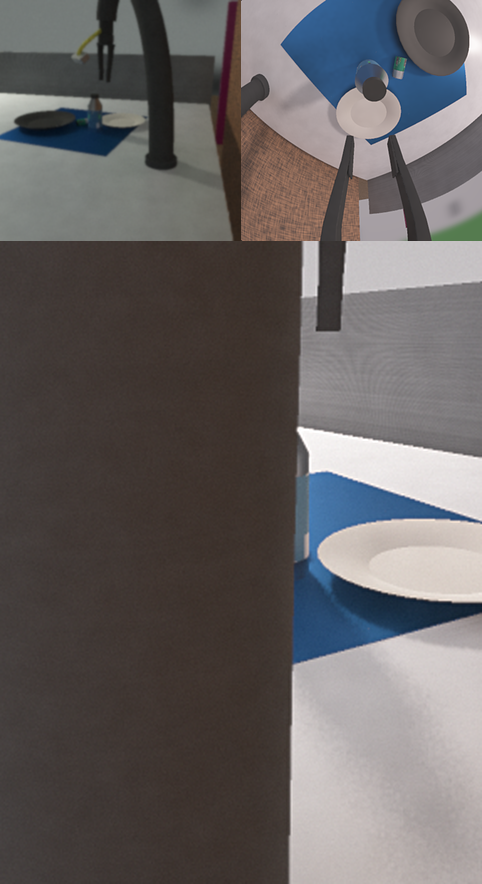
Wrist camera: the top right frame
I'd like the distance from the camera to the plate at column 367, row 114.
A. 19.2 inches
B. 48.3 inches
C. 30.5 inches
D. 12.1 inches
D.
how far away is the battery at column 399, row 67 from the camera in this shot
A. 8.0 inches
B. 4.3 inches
A.
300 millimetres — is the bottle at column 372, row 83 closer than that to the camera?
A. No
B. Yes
B.
